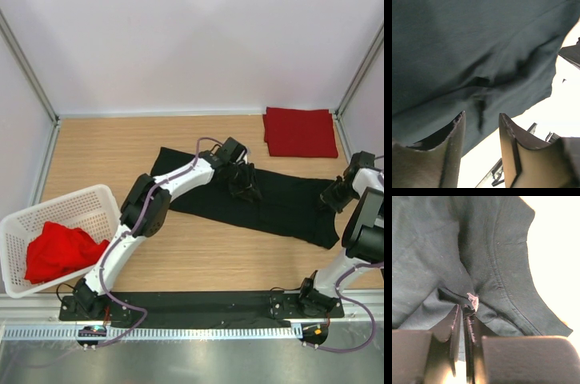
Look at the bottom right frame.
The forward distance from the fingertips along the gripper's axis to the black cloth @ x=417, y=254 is 3 centimeters.
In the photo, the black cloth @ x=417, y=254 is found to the left of the gripper.
